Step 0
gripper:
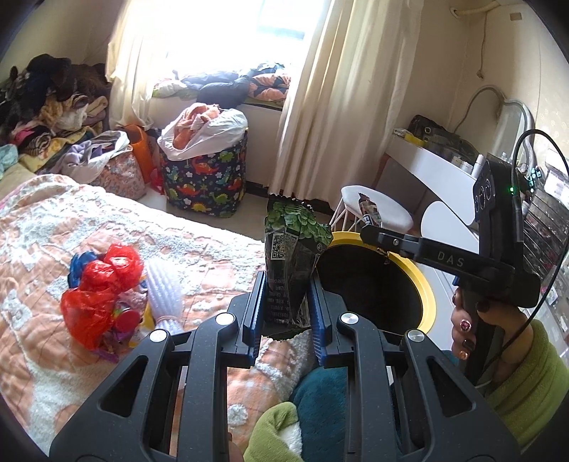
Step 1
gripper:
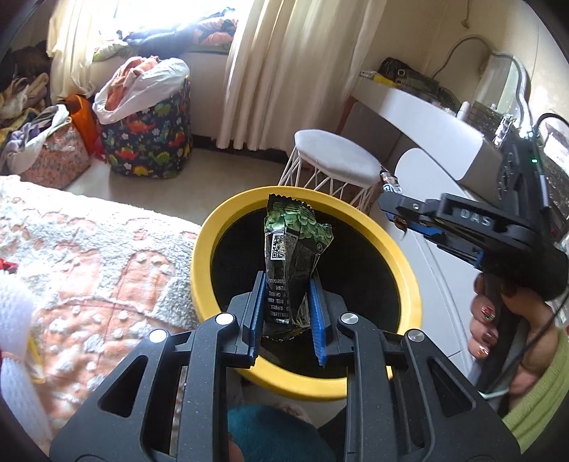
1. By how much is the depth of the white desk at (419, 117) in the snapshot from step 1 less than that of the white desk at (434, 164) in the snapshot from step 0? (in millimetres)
200
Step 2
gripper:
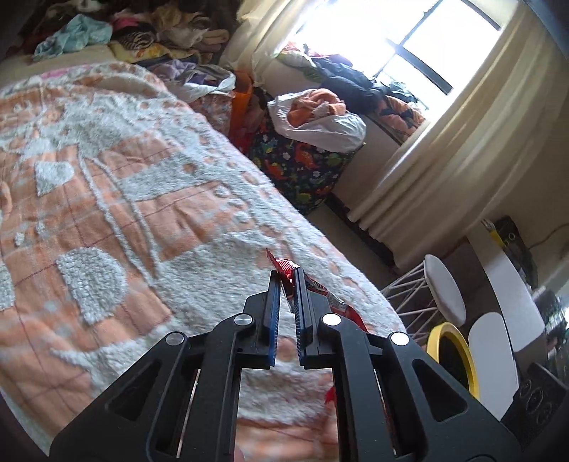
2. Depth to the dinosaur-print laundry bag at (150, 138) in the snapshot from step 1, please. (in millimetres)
804
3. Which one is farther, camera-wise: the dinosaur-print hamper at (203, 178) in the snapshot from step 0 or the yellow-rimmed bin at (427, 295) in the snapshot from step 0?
dinosaur-print hamper
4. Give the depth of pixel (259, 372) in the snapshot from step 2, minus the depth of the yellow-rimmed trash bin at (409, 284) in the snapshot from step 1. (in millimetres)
-110
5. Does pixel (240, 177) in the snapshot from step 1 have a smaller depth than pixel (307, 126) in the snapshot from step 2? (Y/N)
N
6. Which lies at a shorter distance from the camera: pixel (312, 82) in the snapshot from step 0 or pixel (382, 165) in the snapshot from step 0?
pixel (312, 82) in the snapshot from step 0
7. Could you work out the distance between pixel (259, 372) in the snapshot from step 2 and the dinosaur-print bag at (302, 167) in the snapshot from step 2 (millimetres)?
944
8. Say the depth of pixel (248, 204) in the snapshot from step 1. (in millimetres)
266
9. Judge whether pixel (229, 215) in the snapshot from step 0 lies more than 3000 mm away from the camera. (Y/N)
N
